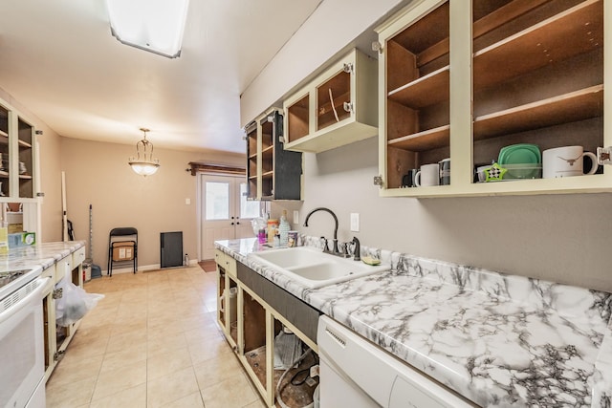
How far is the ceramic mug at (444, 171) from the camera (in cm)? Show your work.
Edges: (444, 158), (444, 185)
Physical span ≈ 10.1 cm
Span in pixels = 185 - 158 = 27 px
Focal length ≈ 250 px
Depth = focal length · physical span / span in pixels = 250 · 10.1 / 27 = 93.5 cm
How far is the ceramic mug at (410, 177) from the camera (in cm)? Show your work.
Edges: (409, 169), (409, 187)
Physical span ≈ 8.3 cm
Span in pixels = 187 - 169 = 18 px
Depth = focal length · physical span / span in pixels = 250 · 8.3 / 18 = 115.3 cm
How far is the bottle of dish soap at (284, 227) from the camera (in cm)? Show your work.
Edges: (286, 210), (280, 245)
Physical span ≈ 31.8 cm
Span in pixels = √((286 - 280)² + (245 - 210)²) = 36 px
Depth = focal length · physical span / span in pixels = 250 · 31.8 / 36 = 220.8 cm
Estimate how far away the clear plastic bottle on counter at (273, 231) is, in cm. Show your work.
Edges: (272, 219), (272, 243)
Physical span ≈ 23.1 cm
Span in pixels = 243 - 219 = 24 px
Depth = focal length · physical span / span in pixels = 250 · 23.1 / 24 = 240.6 cm
